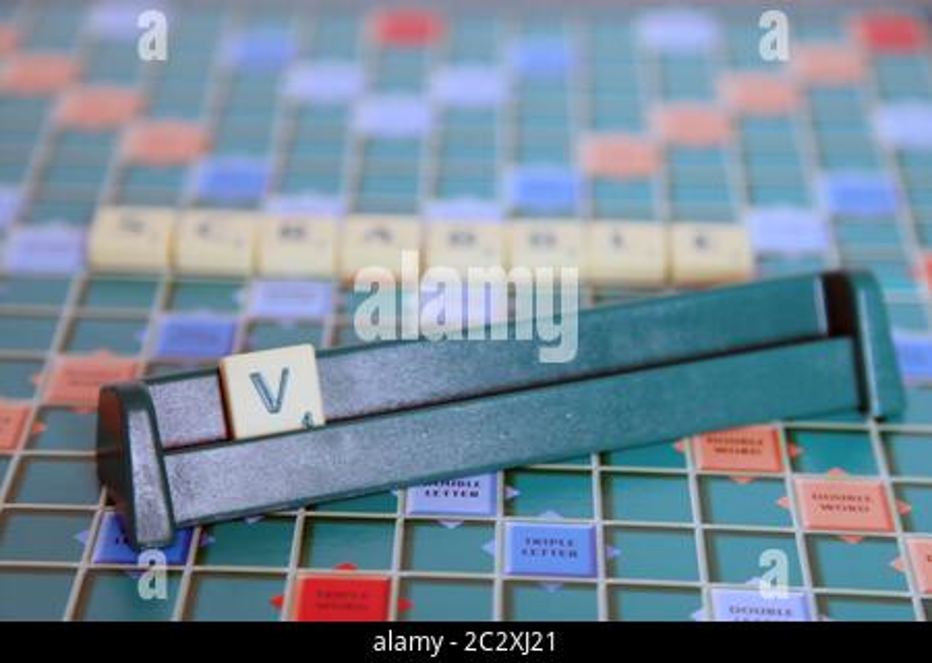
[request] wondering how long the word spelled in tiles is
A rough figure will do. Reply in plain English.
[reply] Roughly 15 cm.
